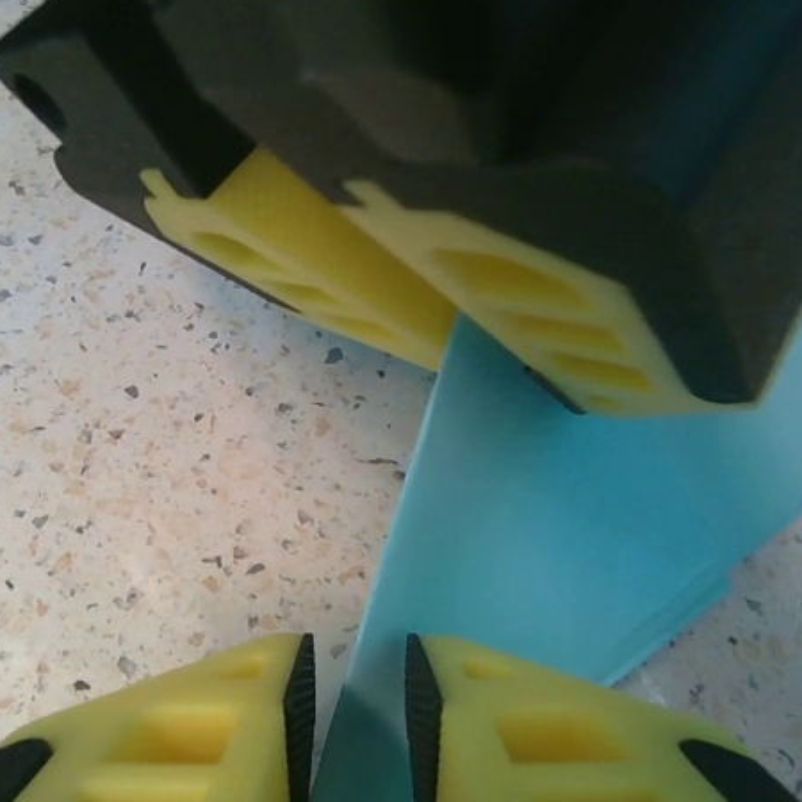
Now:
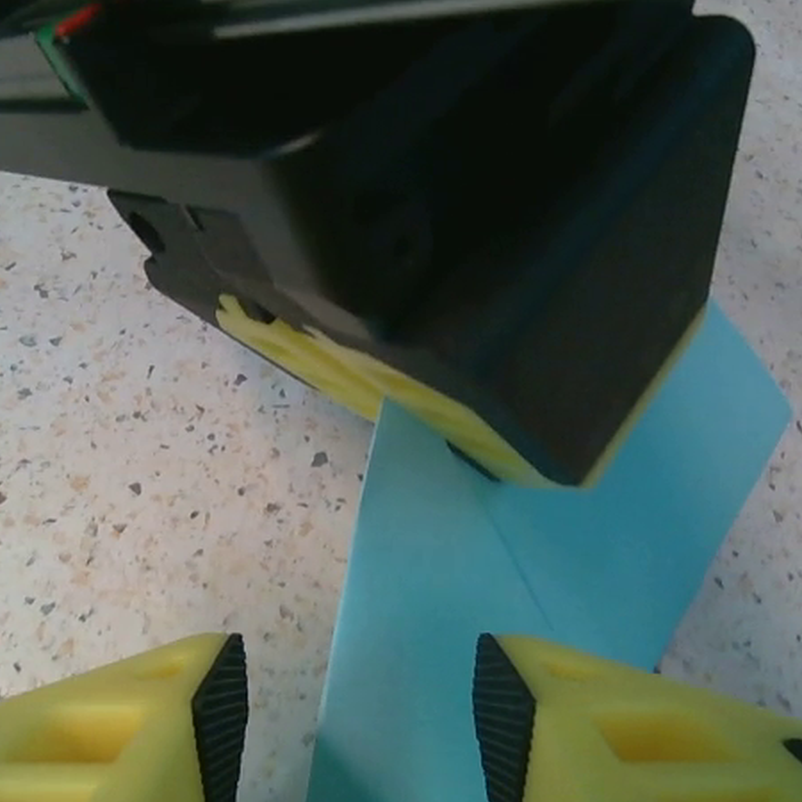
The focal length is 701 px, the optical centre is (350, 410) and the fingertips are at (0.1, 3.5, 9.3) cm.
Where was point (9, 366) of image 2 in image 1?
out of view
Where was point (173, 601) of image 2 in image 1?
[180, 509]
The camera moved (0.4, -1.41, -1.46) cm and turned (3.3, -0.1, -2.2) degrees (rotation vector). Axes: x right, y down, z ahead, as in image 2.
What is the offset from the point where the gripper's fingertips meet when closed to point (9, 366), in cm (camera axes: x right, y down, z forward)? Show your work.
Same point in image 1: out of view, so can't triangulate
Depth by eye ≈ 15.9 cm
Right of the camera = (x - centre x) * depth / focal length = (9 - 350) * 15.9 / 701 = -7.7 cm
Down from the camera = (y - centre y) * depth / focal length = (366 - 410) * 15.9 / 701 = -1.0 cm
Offset = (right, down, depth) - fingertips = (-7.7, -1.0, 15.9) - (0.1, 3.5, 9.3) = (-7.8, -4.5, 6.6) cm
Would the fingertips close on that exact spot? no
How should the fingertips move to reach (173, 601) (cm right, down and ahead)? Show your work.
Same point in image 1: (180, 509)
Lens distortion: small
Without the rotation = (180, 509) rotated by (-3.3, 0.1, 2.2) degrees = (175, 544)
Shift in y = 544 - 601 = -57 px
Pixels from centre = 544 - 410 = 134 px
Depth = (focal length * move down - pixels from centre * move ahead) / shift = (701 * (-1.41) - 134 * (-1.46)) / (-57) = (-988.41 - (-195.64)) / (-57) = -792.77 / (-57) = 13.9 cm
Right of the camera = (x - centre x) * depth / focal length = (173 - 350) * 13.9 / 701 = -3.5 cm
Down from the camera = (y - centre y) * depth / focal length = (601 - 410) * 13.9 / 701 = 3.8 cm
Offset = (right, down, depth) - fingertips = (-3.5, 3.8, 13.9) - (0.1, 3.5, 9.3) = (-3.6, 0.3, 4.6) cm
Would the fingertips close on that exact spot? no
